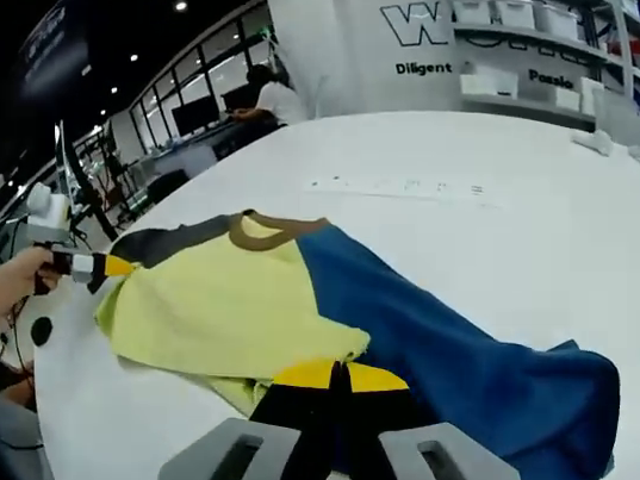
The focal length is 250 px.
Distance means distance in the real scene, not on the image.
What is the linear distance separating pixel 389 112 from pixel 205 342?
859 mm

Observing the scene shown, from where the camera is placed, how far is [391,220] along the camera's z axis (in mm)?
253

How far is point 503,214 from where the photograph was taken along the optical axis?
21.4 cm

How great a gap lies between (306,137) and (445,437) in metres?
0.725

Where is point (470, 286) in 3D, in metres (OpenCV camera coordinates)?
(0.112, 0.034, 0.162)

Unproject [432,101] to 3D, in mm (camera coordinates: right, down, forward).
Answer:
(1025, -1310, 1934)

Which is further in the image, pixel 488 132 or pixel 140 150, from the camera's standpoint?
pixel 140 150

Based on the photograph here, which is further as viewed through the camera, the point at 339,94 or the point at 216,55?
the point at 216,55

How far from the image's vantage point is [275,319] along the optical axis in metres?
0.177

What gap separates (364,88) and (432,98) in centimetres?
67.3

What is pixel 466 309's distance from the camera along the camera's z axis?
5.84 inches

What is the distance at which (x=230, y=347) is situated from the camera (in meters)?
0.163

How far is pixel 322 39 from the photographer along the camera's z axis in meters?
1.795

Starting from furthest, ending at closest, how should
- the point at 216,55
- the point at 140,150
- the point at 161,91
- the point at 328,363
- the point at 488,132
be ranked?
the point at 140,150, the point at 161,91, the point at 216,55, the point at 488,132, the point at 328,363

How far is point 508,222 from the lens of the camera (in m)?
0.203

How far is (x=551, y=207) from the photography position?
7.86 inches

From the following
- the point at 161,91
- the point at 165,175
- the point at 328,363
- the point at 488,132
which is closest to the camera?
the point at 328,363

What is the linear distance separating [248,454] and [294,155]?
558 millimetres

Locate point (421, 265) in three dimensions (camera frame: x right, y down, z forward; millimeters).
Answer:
(83, 20, 194)

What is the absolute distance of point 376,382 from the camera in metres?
0.083

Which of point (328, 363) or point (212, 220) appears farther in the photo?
point (212, 220)

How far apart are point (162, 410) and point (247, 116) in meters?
2.153

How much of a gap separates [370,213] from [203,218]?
0.276m
